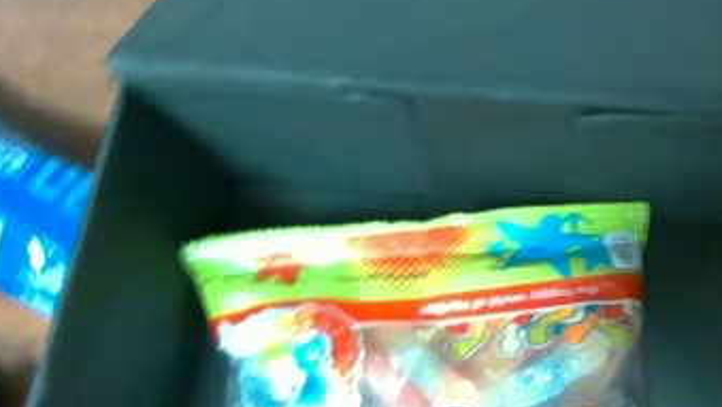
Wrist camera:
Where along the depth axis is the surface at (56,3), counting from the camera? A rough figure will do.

I'd say 31cm.

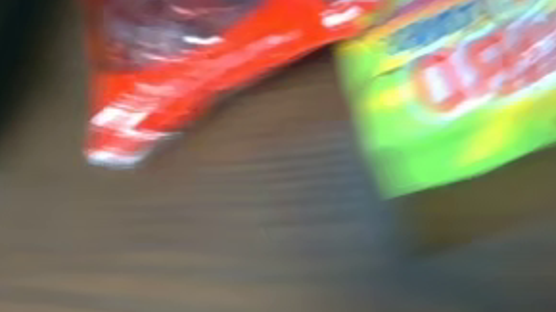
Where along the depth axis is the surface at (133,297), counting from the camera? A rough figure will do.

I'd say 22cm.

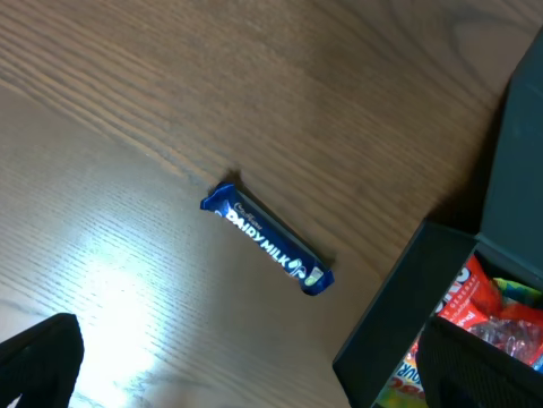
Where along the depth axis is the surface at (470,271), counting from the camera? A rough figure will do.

I'd say 33cm.

